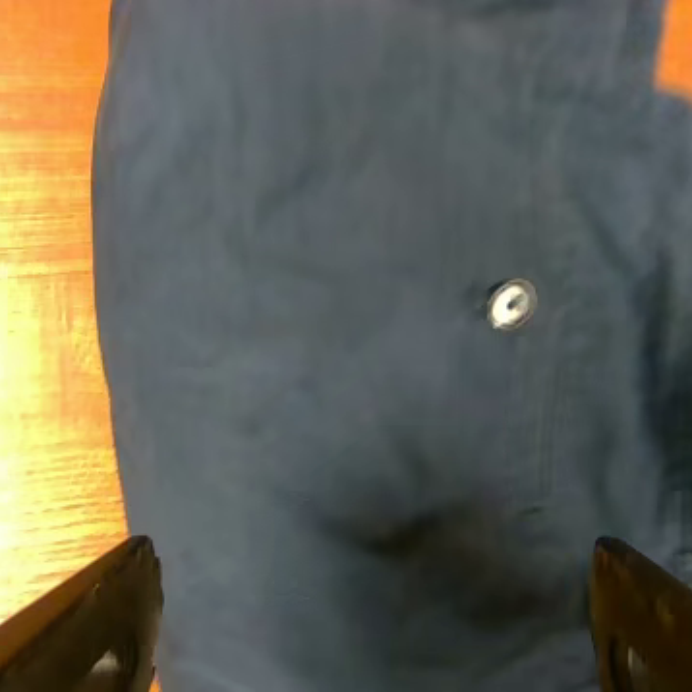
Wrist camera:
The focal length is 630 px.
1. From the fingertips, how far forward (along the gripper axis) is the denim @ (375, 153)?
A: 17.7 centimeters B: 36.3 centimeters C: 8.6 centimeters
A
